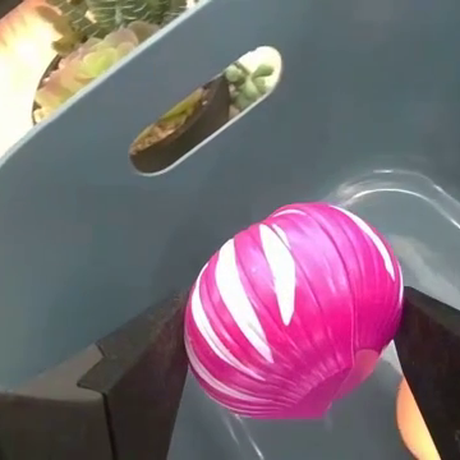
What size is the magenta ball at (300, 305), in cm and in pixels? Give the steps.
True size ≈ 5.1 cm
Opposite edges: (209, 396), (376, 230)
Size in pixels = sqrt((376 - 209)^2 + (396 - 230)^2) = 235 px
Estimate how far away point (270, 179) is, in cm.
17.6
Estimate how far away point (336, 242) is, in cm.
8.4
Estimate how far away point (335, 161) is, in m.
0.189
